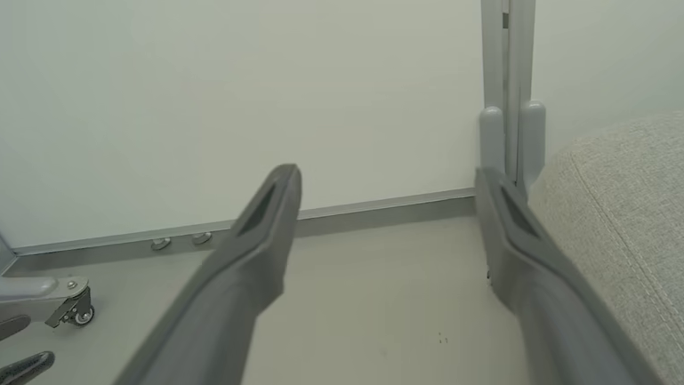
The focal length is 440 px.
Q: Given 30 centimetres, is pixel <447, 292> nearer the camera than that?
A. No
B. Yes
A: A.
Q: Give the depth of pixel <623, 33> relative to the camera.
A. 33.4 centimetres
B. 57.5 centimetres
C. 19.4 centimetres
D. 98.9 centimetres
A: B.
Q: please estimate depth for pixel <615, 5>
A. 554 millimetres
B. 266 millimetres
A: A.
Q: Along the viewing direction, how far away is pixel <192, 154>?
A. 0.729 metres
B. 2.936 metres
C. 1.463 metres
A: A.
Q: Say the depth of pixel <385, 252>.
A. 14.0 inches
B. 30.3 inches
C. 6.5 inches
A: B.
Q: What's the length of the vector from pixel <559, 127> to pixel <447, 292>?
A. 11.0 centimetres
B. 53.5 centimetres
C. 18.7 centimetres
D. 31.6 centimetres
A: D.
